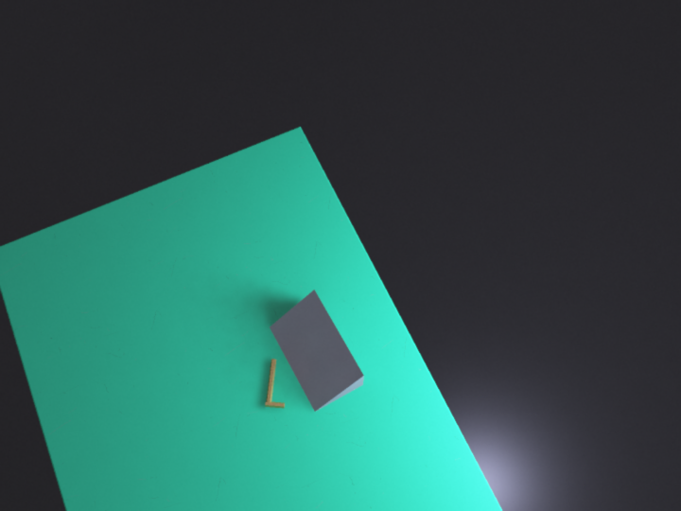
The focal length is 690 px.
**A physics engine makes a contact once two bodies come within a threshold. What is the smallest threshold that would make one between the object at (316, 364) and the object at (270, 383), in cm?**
1.4

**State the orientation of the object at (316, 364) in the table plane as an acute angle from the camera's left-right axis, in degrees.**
61

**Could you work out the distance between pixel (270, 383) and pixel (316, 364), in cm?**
7.0

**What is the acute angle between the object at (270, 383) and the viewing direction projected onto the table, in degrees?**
5

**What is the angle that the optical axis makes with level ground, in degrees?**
67

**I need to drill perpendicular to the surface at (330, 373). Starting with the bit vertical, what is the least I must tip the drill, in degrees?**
37

